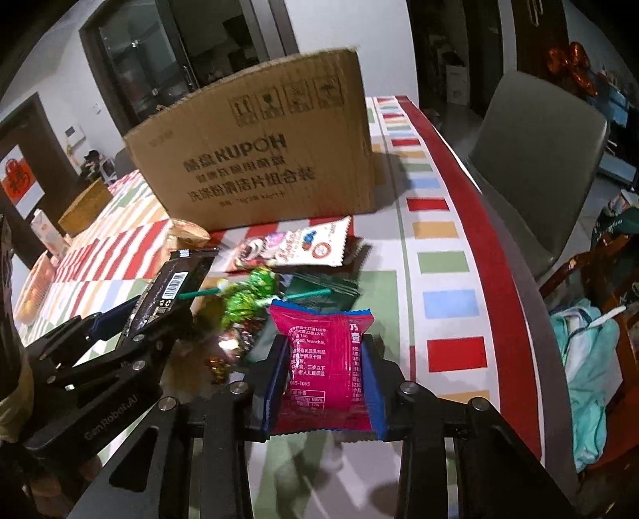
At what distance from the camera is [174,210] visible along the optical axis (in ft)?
0.765

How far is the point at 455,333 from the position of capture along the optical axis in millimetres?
143

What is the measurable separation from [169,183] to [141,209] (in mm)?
293

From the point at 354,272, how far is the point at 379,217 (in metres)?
0.066

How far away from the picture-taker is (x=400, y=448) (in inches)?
4.31

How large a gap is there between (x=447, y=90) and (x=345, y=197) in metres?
3.479

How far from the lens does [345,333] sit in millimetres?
111

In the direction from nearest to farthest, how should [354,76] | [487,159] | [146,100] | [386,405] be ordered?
[386,405] < [354,76] < [487,159] < [146,100]

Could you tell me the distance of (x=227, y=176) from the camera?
7.72 inches

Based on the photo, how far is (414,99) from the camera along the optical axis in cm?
103.3

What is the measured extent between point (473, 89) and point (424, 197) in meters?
3.432

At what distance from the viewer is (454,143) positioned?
1.694m

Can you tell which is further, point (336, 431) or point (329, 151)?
point (329, 151)

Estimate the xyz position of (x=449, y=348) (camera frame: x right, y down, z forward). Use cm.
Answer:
(8.1, 4.7, 13.8)

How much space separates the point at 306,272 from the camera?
0.188 m

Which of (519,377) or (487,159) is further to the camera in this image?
(487,159)

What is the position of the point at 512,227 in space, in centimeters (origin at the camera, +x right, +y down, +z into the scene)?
(48.0, -12.0, 47.9)
